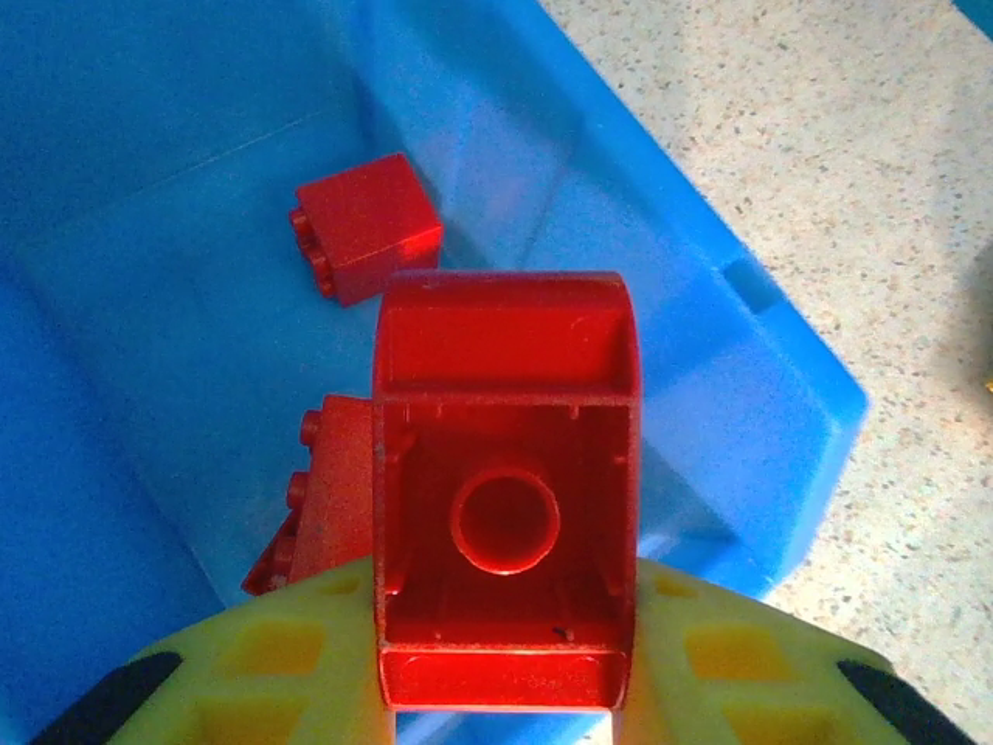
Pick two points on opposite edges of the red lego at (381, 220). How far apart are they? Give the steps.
Physical size ≈ 4.5 cm
Edge pixels: (305, 256), (429, 199)
Size in the image = √((429 − 305)² + (256 − 199)²) = 136 px
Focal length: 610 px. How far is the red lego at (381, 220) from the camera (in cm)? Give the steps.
Distance = focal length × physical size ÷ size in the image = 610 × 4.5 ÷ 136 = 20.2 cm
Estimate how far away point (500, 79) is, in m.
0.14
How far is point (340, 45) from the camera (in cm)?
20.5
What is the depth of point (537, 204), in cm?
15.9
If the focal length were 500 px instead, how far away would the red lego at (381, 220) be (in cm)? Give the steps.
Distance = focal length × physical size ÷ size in the image = 500 × 4.5 ÷ 136 = 16.5 cm
